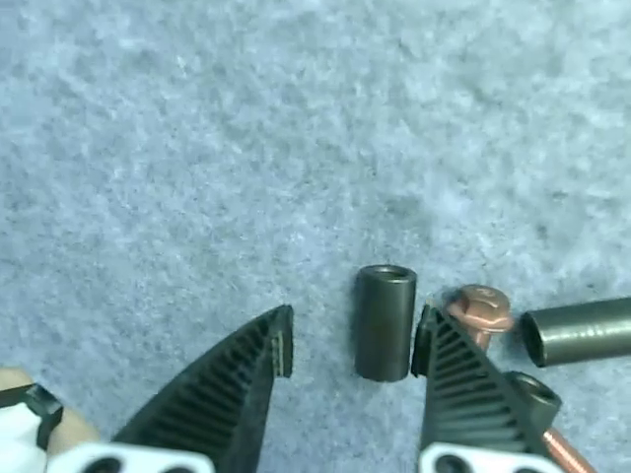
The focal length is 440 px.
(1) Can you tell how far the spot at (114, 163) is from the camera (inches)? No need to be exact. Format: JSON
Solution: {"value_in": 6}
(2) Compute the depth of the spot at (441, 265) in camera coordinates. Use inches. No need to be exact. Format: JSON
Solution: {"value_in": 6}
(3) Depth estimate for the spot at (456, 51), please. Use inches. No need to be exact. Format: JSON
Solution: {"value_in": 5}
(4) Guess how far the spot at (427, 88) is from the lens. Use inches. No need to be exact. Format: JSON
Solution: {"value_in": 5}
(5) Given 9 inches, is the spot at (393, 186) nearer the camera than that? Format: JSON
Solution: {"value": true}
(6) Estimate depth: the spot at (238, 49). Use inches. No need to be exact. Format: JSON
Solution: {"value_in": 5}
